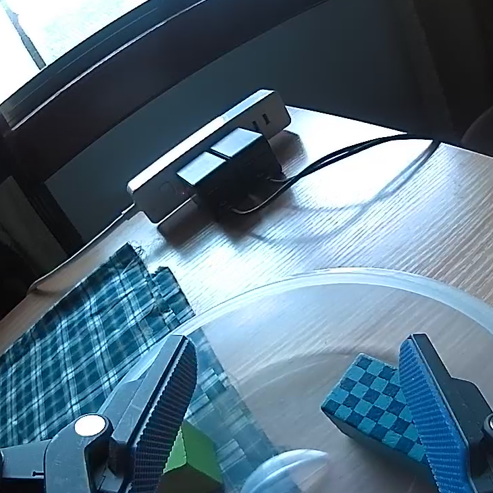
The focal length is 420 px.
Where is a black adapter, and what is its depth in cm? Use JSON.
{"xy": [228, 177], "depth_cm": 35.2}
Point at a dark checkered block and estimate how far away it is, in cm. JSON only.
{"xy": [367, 406], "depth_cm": 14.6}
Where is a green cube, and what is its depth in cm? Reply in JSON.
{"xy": [190, 473], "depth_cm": 15.7}
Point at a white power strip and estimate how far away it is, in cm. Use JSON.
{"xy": [157, 190], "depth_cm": 38.9}
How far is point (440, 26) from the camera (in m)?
0.78
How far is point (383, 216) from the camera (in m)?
0.28
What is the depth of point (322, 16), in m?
0.76
